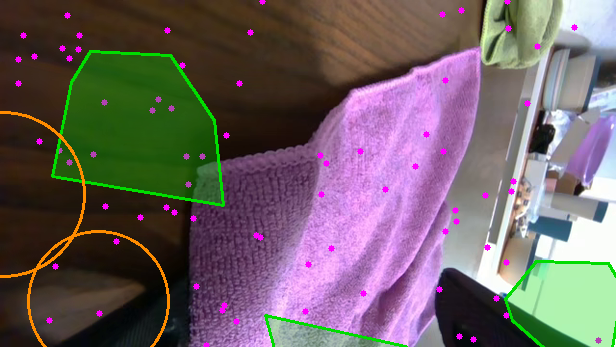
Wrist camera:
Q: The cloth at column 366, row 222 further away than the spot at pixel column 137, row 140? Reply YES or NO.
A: YES
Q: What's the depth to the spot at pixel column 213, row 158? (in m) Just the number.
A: 0.10
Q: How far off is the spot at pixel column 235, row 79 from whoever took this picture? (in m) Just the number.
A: 0.10
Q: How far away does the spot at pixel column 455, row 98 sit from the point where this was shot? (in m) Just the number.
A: 0.24
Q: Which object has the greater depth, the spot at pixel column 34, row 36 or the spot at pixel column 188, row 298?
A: spot at pixel column 188, row 298
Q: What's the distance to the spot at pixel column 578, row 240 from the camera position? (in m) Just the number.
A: 1.71
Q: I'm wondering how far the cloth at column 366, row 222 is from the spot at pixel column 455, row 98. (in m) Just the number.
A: 0.14
